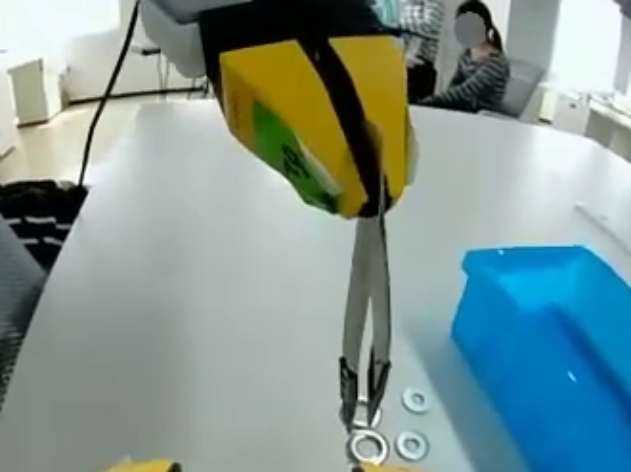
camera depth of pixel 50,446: 132 mm
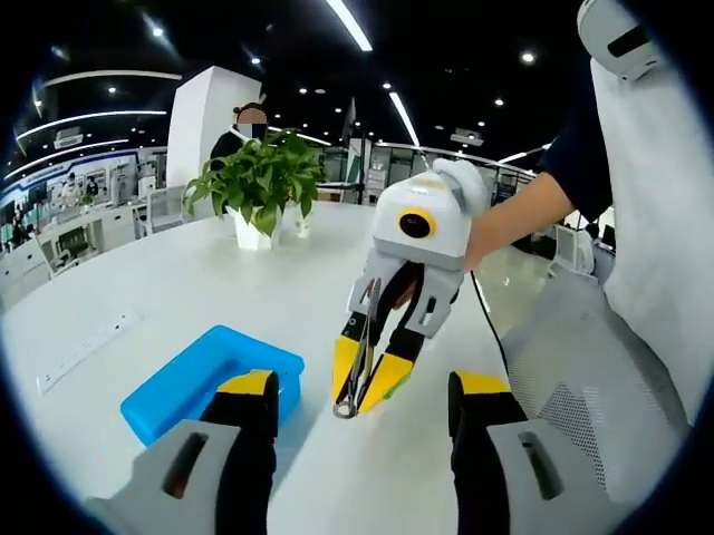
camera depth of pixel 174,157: 2291 mm
